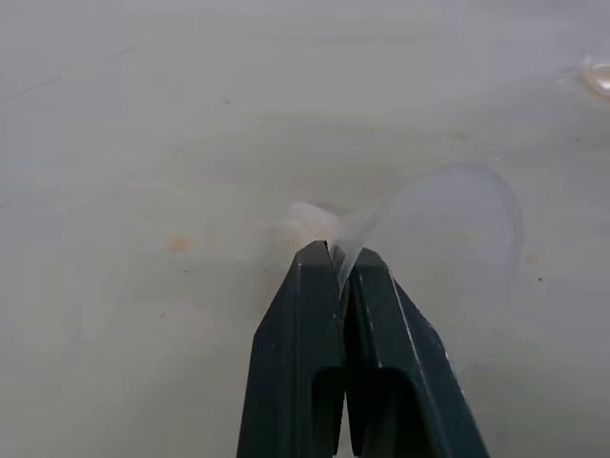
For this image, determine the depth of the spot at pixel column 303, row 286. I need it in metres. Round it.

roughly 0.07 metres

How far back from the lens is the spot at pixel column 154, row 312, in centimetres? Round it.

roughly 12 centimetres

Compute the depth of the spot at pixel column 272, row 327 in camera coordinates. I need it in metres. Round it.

roughly 0.07 metres

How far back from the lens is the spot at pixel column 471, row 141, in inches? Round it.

roughly 7 inches

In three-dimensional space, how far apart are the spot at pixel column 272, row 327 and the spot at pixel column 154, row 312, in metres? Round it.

roughly 0.07 metres

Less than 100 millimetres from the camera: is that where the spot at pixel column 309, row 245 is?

yes

